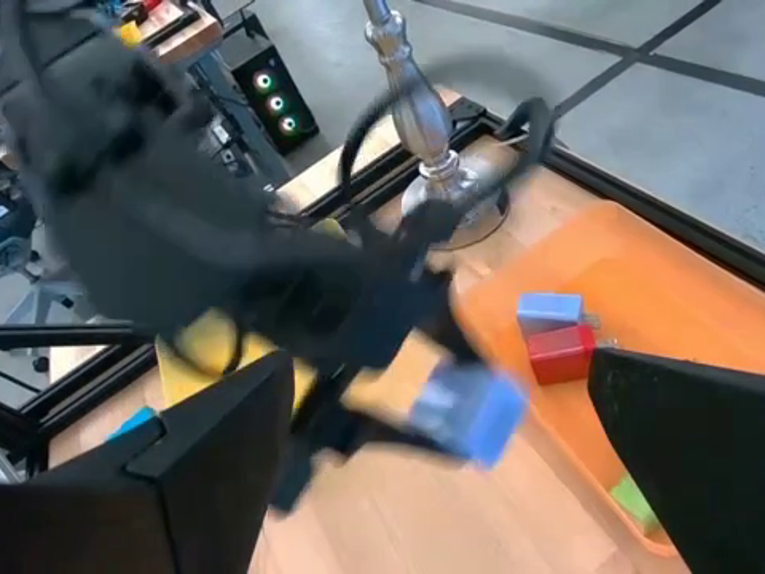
Prompt: Suppose the red block at (561, 351) stays put and the gripper edges left from the camera's view. Does the gap between them shrink?
Response: no

Prompt: If the red block at (561, 351) were slid straight up to the top edge of the photo, would it still be in the left half?
Response: no

